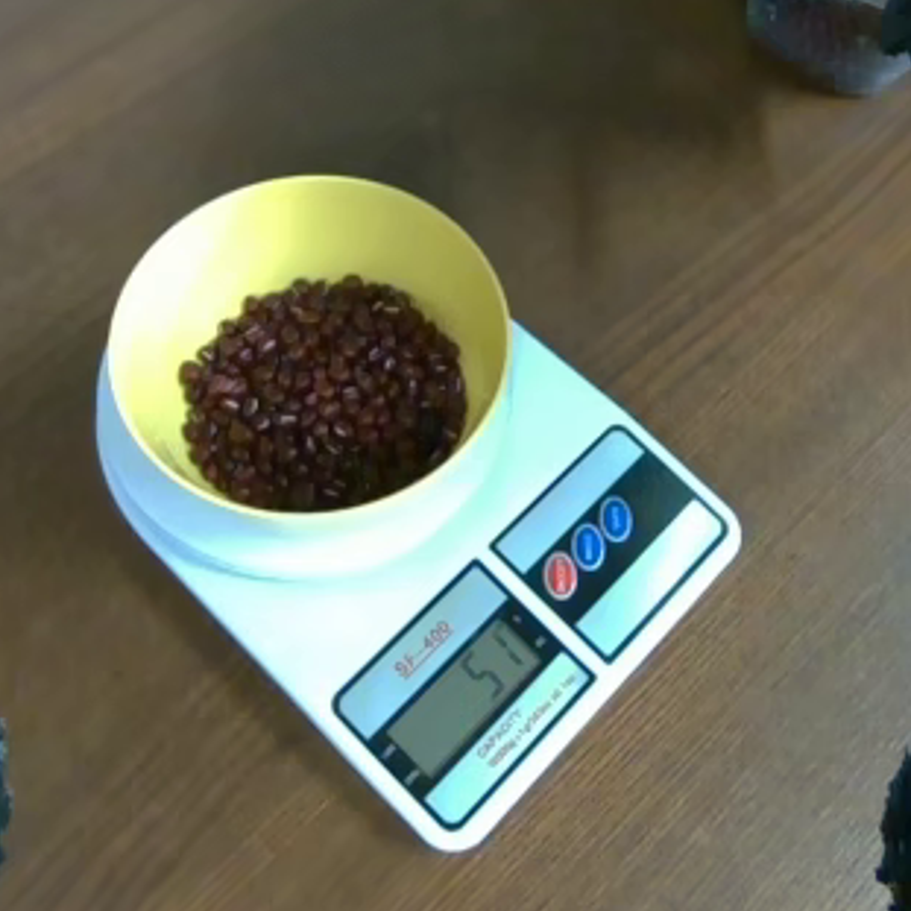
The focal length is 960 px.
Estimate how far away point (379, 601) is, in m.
0.312
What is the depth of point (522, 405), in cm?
34.6
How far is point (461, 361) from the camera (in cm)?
32.2
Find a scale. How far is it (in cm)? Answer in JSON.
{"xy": [449, 657], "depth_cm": 30.8}
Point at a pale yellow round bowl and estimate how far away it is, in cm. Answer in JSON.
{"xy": [288, 229], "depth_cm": 32.0}
